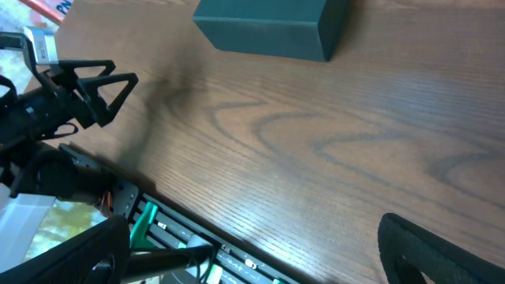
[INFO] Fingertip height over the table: 252 mm.
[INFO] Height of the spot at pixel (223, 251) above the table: 19 mm.
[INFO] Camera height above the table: 343 mm.
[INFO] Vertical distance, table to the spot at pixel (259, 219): 0 mm.
